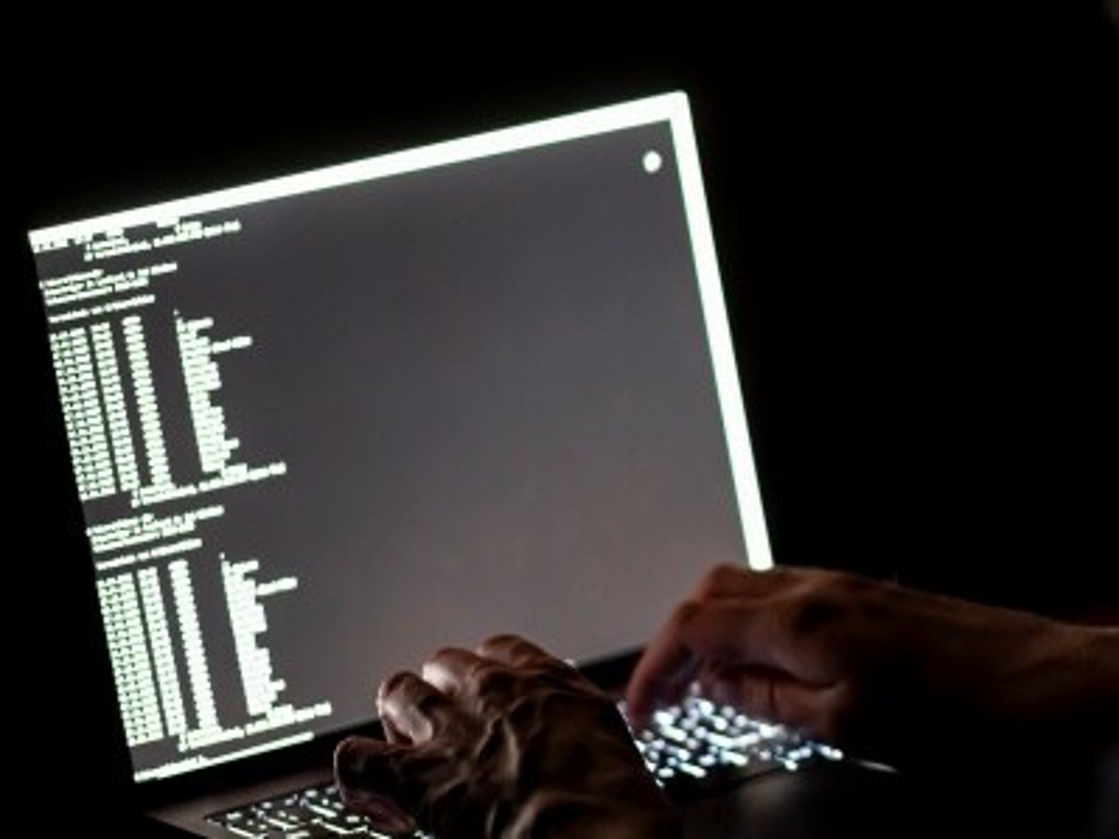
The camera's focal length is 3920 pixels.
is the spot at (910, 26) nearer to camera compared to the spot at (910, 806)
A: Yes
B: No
B
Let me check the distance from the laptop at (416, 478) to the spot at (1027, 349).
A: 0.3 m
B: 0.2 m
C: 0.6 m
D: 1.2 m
A
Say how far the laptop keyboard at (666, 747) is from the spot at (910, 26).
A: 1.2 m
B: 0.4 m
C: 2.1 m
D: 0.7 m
B
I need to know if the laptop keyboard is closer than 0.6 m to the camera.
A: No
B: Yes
A
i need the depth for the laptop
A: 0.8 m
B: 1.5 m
B
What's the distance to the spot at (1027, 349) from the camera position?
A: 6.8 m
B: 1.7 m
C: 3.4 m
B
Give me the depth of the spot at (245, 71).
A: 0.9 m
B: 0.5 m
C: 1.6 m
C
